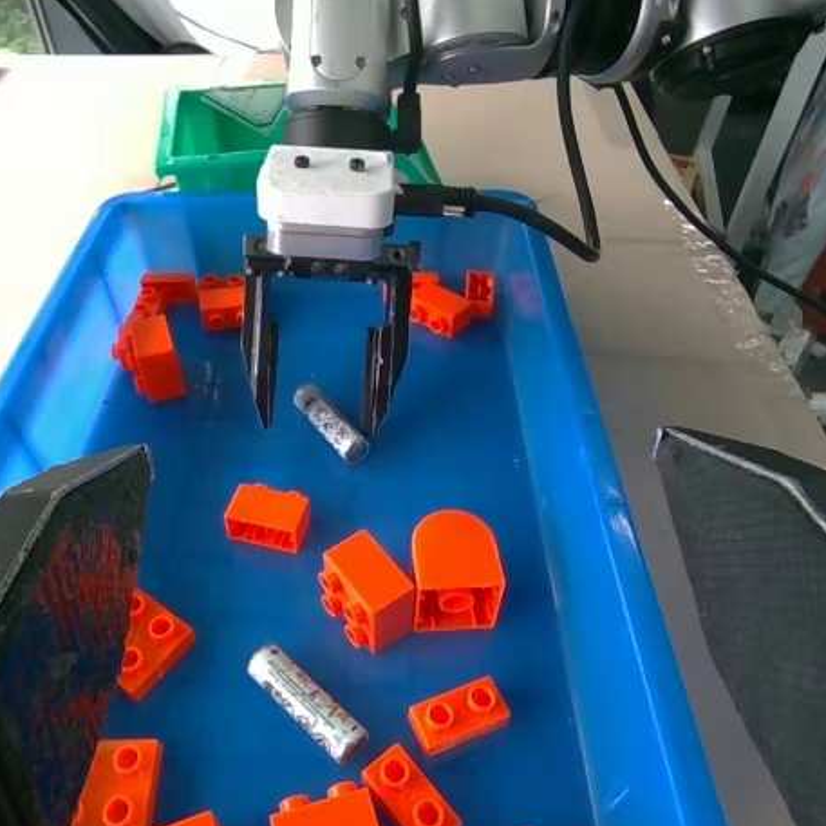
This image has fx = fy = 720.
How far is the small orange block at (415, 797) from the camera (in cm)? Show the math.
Physical size ~ 1.5 cm
Endpoints: (391, 818), (431, 785)
Size in the image = sqrt((431 - 391)**2 + (818 - 785)**2) = 52 px
Distance = focal length * physical size / size in the image = 720 * 1.5 / 52 = 20.8 cm
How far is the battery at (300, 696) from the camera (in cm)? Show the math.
Physical size ~ 4.4 cm
Endpoints: (256, 652), (355, 750)
Size in the image = sqrt((355 - 256)**2 + (750 - 652)**2) = 139 px
Distance = focal length * physical size / size in the image = 720 * 4.4 / 139 = 22.8 cm
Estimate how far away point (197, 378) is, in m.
0.351
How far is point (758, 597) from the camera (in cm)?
7.5
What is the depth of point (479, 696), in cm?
22.5
